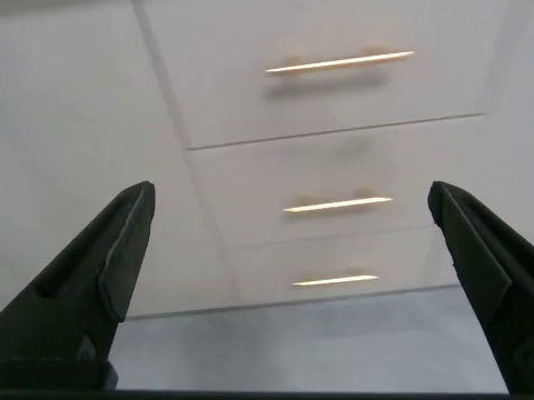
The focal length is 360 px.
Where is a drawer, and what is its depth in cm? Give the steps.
Pixel: (226, 39)
Edge pixels: (167, 73), (487, 73)
Size in the image = 487 - 167 = 320 px
Real size ≈ 37.1 cm
Distance from the camera = focal length · real size / size in the image = 360 · 37.1 / 320 = 41.7 cm
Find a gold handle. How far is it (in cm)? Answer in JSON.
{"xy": [297, 67], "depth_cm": 39.8}
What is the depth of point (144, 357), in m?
0.87
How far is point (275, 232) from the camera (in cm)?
61.7
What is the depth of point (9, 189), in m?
0.52
